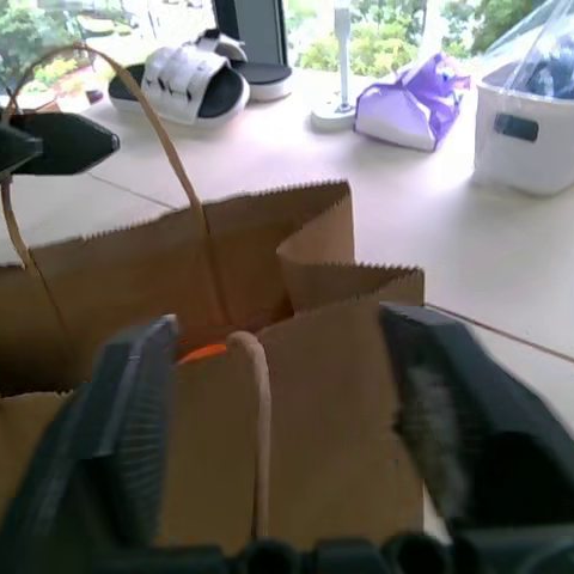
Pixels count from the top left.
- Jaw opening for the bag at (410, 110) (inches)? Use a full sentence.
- To fit around the bag at (410, 110), the fingers should spread 3.8 inches.
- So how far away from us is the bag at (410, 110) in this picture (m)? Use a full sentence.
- The bag at (410, 110) has a depth from the camera of 0.471 meters.
